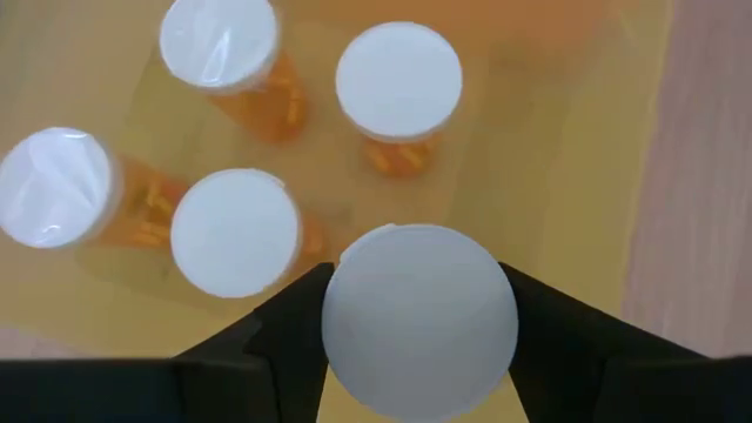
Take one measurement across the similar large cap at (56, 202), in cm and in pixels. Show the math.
Physical size ≈ 4.3 cm
Edges: (56, 128), (56, 247)
Size in pixels = 247 - 128 = 119 px
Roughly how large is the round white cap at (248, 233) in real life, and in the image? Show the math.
Physical size ≈ 4.3 cm
Edges: (170, 233), (299, 233)
Size in pixels = 299 - 170 = 129 px
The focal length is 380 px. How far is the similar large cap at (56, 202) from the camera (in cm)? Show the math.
Distance = focal length × physical size / size in pixels = 380 × 4.3 / 119 = 13.7 cm
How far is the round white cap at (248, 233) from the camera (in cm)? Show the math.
Distance = focal length × physical size / size in pixels = 380 × 4.3 / 129 = 12.7 cm
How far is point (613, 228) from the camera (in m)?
0.185
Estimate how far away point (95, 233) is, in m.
0.135
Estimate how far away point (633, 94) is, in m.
0.195
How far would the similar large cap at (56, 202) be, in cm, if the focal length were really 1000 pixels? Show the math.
Distance = focal length × physical size / size in pixels = 1000 × 4.3 / 119 = 36.1 cm
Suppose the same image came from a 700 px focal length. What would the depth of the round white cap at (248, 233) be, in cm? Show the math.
Distance = focal length × physical size / size in pixels = 700 × 4.3 / 129 = 23.3 cm
